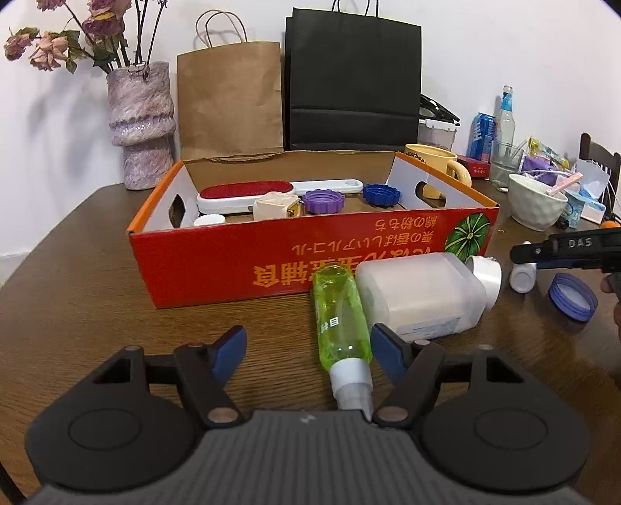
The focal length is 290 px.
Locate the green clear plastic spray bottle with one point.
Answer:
(340, 319)

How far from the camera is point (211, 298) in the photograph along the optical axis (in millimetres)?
216

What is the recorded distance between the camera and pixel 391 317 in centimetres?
17.0

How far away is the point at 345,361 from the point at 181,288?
13.5 centimetres

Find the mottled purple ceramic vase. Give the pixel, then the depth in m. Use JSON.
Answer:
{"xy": [140, 124], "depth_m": 0.399}

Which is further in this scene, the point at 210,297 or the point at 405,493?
the point at 210,297

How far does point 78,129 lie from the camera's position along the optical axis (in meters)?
0.455

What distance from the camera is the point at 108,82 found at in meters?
0.349

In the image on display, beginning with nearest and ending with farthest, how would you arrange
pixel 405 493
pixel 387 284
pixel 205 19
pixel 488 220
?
1. pixel 405 493
2. pixel 387 284
3. pixel 488 220
4. pixel 205 19

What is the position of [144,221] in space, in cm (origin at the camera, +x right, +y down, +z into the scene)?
(-12.7, -2.9, 19.8)

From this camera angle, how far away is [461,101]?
588 mm

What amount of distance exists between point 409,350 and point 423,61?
2.263ft

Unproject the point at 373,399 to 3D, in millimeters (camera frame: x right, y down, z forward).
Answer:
(37, 81, 151)

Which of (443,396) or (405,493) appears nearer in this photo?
(405,493)

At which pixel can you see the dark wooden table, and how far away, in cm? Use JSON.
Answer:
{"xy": [77, 295], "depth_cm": 21.7}

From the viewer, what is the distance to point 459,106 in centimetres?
59.4

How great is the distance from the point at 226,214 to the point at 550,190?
1.760 feet

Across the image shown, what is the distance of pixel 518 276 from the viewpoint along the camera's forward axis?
229mm

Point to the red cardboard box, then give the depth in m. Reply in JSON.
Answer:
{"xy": [311, 249], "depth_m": 0.209}

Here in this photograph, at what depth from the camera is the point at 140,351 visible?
0.083m

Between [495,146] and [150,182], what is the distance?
0.758 m
